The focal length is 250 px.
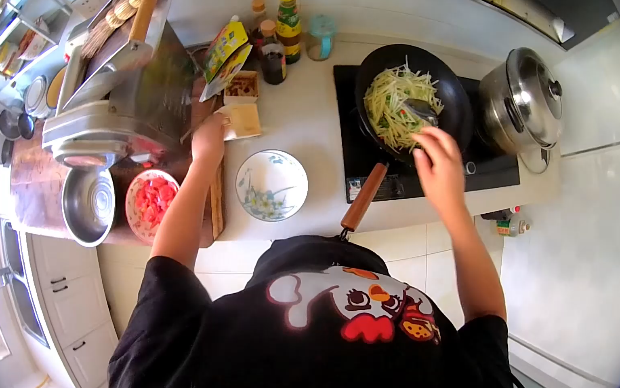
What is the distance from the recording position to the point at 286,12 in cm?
44.8

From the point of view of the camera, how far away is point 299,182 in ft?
2.034

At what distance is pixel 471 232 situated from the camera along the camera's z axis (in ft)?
1.054

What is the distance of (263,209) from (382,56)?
1.691 feet

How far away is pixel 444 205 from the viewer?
0.335m

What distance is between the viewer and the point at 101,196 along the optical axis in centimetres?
55.1

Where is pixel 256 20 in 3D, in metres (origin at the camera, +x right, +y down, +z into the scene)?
(-0.125, -0.412, 0.479)

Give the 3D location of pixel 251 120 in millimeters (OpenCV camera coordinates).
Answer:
(-145, -183, 590)

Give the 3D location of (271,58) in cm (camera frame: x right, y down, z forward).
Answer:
(-9.3, -32.6, 53.3)

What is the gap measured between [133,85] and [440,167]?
1.692ft

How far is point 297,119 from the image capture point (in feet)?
2.171

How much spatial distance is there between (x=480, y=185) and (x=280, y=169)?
0.742 m

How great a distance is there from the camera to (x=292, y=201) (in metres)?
0.633

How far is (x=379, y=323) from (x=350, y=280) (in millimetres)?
60

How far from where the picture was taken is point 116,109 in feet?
0.923

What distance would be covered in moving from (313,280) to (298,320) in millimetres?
51

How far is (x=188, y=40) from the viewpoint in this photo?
0.571 m
